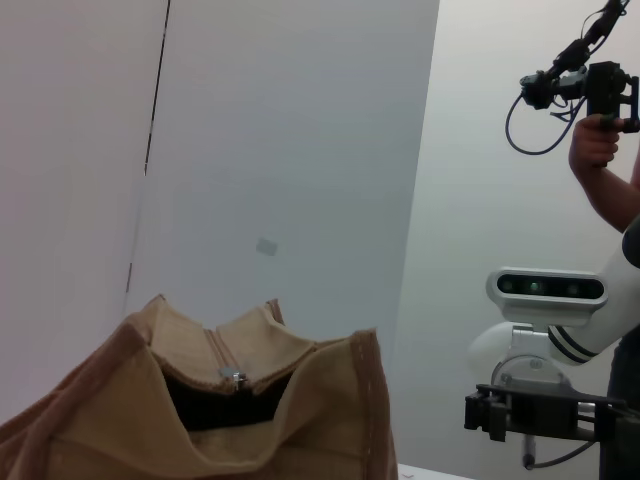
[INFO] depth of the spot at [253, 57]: 0.89 metres
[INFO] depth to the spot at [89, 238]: 0.78 metres
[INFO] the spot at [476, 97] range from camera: 1.66 metres
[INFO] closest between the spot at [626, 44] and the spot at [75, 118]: The spot at [75, 118]
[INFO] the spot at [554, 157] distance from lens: 1.64 metres
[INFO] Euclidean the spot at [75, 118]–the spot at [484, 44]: 1.26 metres
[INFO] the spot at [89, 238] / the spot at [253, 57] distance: 0.35 metres
